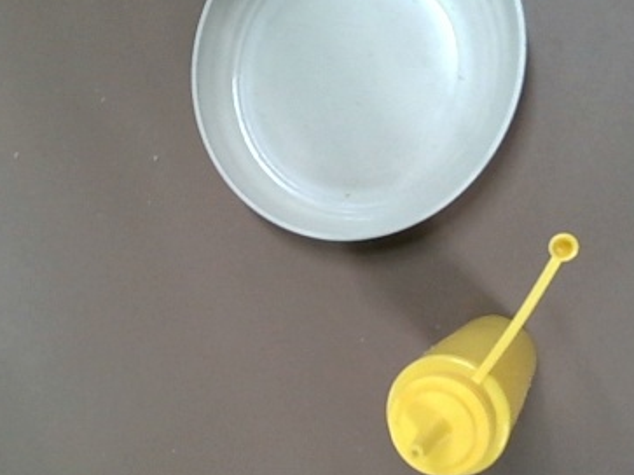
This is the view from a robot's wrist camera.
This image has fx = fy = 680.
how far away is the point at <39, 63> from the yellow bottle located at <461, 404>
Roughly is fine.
0.41 meters
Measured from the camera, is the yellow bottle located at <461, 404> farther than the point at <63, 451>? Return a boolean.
false
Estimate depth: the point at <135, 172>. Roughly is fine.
0.47 meters
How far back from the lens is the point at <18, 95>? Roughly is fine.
0.51 meters
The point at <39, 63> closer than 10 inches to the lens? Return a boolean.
false
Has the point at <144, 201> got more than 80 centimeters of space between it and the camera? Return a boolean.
false
